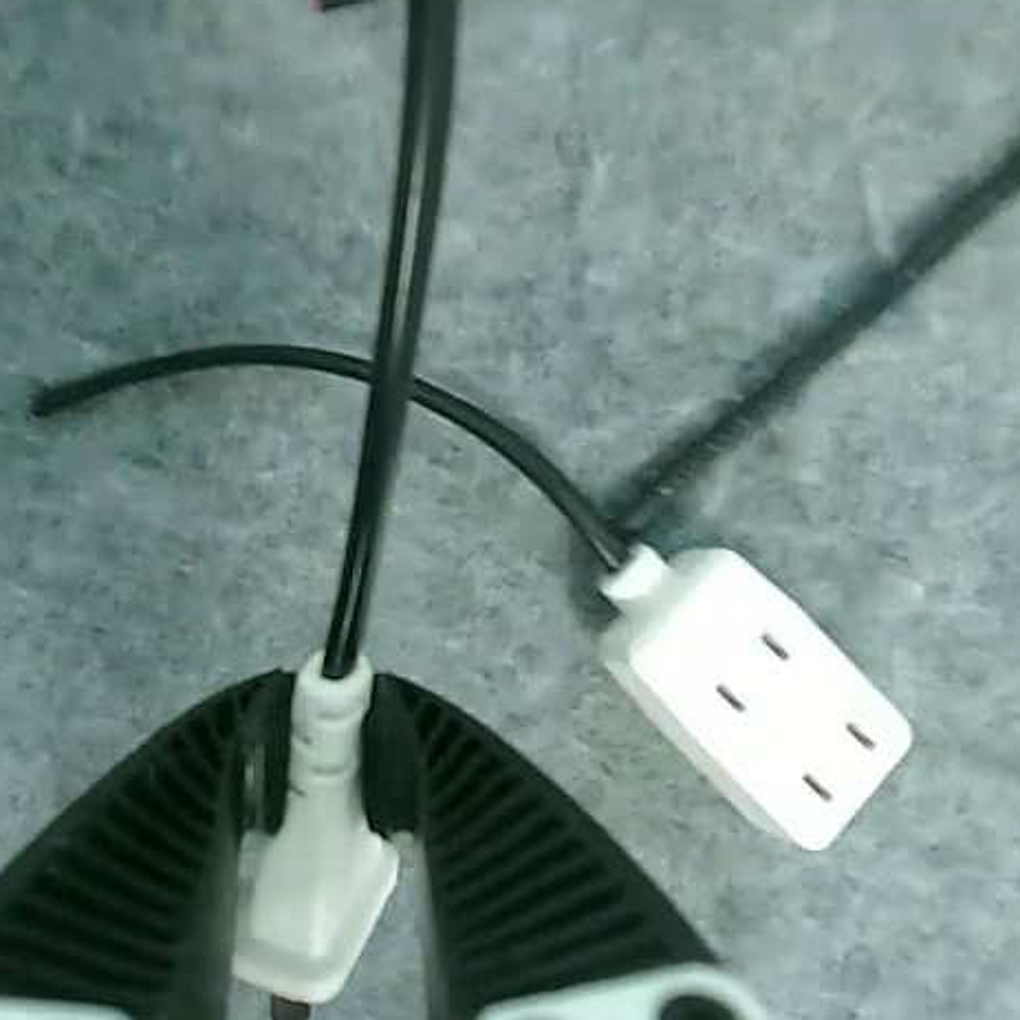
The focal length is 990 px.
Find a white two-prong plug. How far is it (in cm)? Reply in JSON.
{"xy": [313, 880], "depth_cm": 12.0}
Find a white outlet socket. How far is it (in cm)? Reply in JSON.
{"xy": [754, 692], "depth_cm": 16.5}
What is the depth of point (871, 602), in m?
0.18
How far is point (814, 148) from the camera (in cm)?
17.3
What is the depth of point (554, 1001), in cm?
7.9
